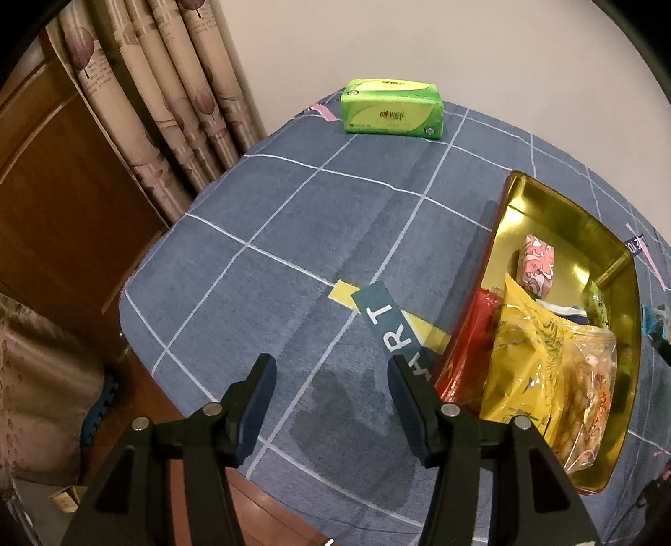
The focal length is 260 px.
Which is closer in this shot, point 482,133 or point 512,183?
point 512,183

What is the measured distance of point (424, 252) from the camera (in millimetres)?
205

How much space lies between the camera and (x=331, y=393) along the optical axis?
6.40 inches

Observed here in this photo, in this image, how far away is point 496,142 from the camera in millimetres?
278

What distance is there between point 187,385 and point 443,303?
0.214m

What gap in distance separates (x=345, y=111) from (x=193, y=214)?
0.236m

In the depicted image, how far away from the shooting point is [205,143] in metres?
0.588

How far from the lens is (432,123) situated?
0.864ft

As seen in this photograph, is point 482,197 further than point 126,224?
No

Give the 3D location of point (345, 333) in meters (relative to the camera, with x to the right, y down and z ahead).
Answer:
(0.010, 0.031, 0.181)

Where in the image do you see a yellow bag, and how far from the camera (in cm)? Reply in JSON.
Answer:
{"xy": [524, 357], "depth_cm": 10.1}

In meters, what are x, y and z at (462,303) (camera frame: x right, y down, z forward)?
(0.102, 0.011, 0.180)

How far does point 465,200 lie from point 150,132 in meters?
0.717

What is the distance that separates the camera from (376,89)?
259 millimetres

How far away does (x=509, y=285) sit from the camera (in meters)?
0.122

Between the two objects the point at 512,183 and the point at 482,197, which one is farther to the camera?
the point at 482,197

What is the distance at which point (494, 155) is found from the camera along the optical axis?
0.263 meters

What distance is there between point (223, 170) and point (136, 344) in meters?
0.665
